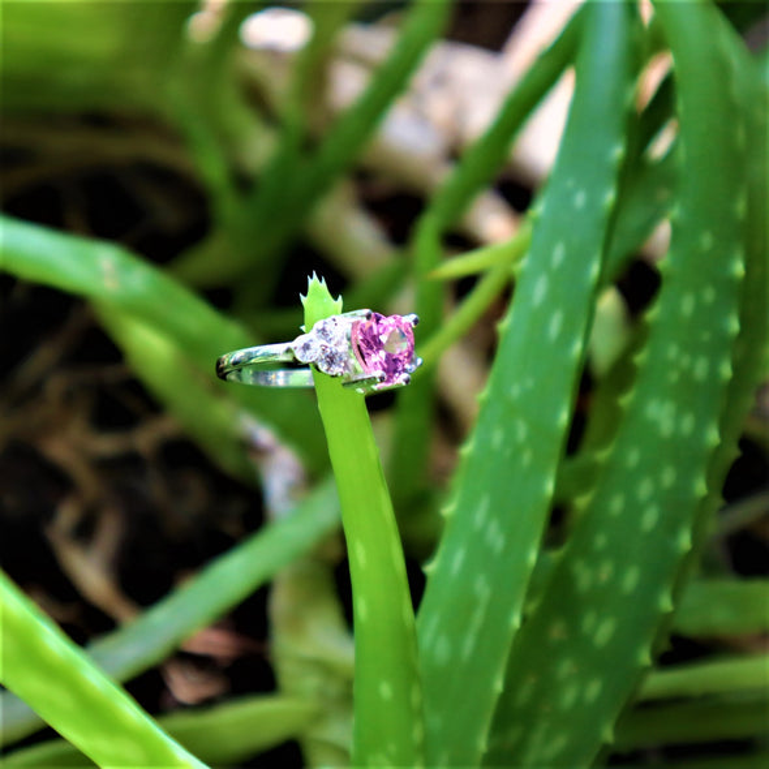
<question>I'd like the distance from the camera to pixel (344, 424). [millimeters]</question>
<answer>149 mm</answer>
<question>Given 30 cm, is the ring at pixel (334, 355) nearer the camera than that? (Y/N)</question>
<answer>Y</answer>
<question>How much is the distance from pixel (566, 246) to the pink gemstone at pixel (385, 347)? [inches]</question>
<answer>2 in</answer>
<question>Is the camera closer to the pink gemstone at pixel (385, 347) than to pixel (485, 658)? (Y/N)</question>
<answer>Y</answer>
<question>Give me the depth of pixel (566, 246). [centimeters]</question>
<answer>19 cm</answer>
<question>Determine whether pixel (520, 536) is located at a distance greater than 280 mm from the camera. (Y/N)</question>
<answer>N</answer>
